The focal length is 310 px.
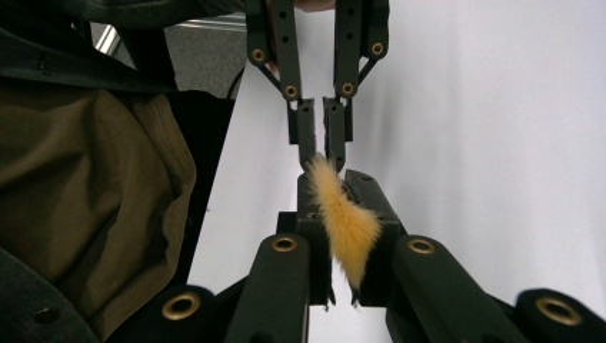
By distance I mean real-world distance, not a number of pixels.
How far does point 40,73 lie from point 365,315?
372 mm

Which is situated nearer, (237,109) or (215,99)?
(237,109)

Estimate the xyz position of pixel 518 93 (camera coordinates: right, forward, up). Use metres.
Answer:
(0.195, 0.280, 0.071)

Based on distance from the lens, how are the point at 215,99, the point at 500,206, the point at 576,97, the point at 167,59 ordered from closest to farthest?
the point at 500,206 < the point at 576,97 < the point at 215,99 < the point at 167,59

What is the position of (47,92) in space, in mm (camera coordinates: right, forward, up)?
(-265, 321, 83)

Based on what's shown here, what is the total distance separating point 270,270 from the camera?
0.205 ft

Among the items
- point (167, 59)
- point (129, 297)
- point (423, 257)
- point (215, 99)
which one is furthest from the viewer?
point (167, 59)

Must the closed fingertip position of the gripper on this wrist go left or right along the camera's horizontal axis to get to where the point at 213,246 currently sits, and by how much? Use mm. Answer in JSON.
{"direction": "left", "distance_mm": 77}

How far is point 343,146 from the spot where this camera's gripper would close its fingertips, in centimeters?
5.4

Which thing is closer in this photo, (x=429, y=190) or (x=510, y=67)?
(x=429, y=190)

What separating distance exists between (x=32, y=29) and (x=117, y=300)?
291 millimetres

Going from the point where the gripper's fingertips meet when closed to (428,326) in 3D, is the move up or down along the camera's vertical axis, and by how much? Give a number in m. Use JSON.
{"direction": "down", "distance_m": 0.021}

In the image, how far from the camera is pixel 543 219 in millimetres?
233

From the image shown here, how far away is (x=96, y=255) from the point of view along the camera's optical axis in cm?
30.6

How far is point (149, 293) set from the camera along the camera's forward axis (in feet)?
1.031

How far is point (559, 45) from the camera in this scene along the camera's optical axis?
11.78 inches

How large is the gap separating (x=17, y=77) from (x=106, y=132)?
0.091 metres

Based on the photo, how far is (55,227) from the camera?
28.7 cm

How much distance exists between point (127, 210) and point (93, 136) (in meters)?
0.091

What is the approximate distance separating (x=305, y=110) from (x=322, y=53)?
0.175 m

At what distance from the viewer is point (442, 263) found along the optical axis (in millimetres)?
64

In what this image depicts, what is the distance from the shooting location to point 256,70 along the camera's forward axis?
0.993 ft

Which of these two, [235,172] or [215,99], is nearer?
[235,172]

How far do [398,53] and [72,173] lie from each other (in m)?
0.342

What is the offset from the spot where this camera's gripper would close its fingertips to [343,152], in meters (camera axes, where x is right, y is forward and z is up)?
(0.013, 0.050, 0.017)

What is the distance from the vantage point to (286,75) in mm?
147

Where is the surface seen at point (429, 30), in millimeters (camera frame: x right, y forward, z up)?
(129, 314, 143)
